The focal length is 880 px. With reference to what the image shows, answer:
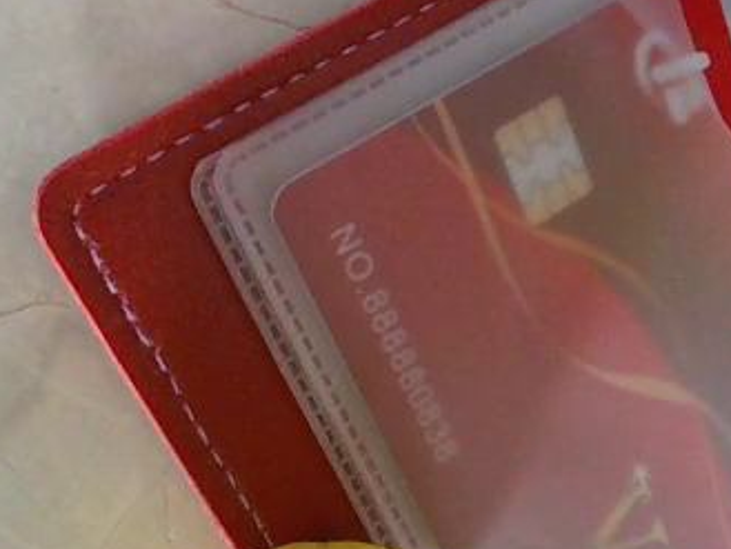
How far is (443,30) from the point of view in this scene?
0.281 feet

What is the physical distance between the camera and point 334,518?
0.09m

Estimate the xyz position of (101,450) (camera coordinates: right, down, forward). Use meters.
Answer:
(-0.026, 0.017, 0.084)

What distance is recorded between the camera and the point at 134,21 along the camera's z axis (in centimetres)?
8.0

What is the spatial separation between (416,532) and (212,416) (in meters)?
0.03

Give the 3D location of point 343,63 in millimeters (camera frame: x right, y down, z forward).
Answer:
(-2, -21, 84)

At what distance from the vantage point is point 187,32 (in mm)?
82

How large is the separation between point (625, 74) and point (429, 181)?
0.02m

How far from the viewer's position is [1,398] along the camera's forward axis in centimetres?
7.9

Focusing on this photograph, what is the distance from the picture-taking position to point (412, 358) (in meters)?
0.09

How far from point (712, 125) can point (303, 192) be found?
0.05 meters

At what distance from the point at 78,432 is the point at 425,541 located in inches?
1.45

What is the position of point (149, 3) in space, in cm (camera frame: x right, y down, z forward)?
(-2.0, -2.5, 8.0)

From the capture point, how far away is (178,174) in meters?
0.08

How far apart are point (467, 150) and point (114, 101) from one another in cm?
3.4

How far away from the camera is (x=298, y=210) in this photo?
80 millimetres

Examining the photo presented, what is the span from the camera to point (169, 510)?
0.09 metres

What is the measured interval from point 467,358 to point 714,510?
0.04 metres
